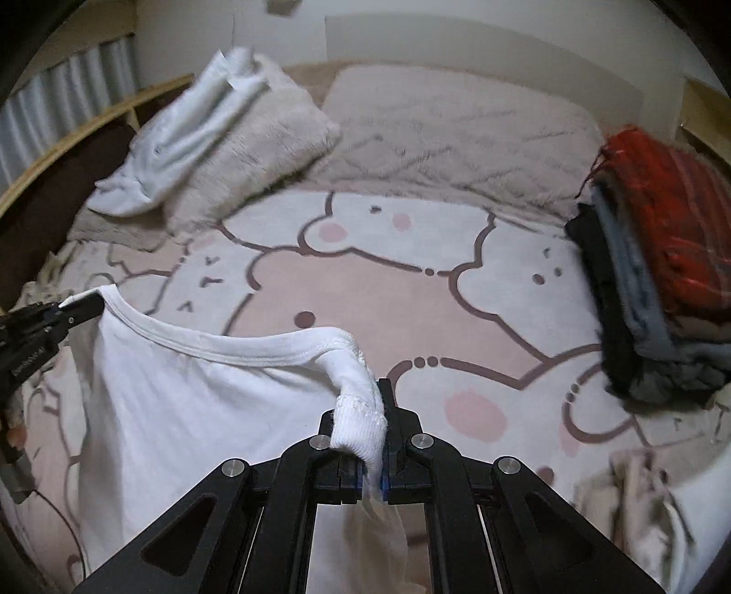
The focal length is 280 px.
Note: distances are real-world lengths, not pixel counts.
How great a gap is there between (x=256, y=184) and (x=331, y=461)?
0.52 m

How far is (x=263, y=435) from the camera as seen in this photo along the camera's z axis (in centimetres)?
16.7

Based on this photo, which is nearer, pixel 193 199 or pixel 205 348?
pixel 205 348

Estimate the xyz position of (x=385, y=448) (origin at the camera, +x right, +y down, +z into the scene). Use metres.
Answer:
(0.005, 0.040, 0.079)

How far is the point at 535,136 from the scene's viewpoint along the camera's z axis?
0.39 m

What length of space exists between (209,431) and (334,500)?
0.15 meters

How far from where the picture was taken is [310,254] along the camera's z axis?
0.37 m

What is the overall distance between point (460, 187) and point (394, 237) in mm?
184

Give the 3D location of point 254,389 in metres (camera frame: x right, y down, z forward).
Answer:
(-0.079, 0.052, 0.182)

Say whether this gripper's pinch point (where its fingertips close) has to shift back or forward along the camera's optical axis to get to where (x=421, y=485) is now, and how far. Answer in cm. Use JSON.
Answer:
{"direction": "back", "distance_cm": 6.6}

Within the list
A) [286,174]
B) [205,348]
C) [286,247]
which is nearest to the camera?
[205,348]

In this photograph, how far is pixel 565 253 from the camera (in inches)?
14.08

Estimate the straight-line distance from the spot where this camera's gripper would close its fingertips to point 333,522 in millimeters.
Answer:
91

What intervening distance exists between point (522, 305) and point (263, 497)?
1.084 ft

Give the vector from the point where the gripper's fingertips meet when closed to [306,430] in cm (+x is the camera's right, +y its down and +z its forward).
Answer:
(-4.0, 3.7, 3.8)

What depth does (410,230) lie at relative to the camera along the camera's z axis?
0.39 m

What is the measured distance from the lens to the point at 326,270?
0.35 m

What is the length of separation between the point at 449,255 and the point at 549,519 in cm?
34.7

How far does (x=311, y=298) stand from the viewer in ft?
1.07

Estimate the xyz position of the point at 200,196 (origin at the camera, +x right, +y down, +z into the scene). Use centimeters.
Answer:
(-30.3, -21.5, 41.6)

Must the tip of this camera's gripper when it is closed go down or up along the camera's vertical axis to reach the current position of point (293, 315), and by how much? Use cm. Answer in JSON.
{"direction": "up", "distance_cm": 3.7}

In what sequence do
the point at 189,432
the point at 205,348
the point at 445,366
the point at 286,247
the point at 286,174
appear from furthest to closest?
the point at 286,174 > the point at 286,247 > the point at 445,366 > the point at 205,348 > the point at 189,432

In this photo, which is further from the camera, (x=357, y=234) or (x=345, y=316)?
(x=357, y=234)

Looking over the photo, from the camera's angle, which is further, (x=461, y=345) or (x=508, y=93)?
(x=508, y=93)

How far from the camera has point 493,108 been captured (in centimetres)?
41.0

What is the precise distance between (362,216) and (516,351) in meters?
0.29

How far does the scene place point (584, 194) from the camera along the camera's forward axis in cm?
37.0
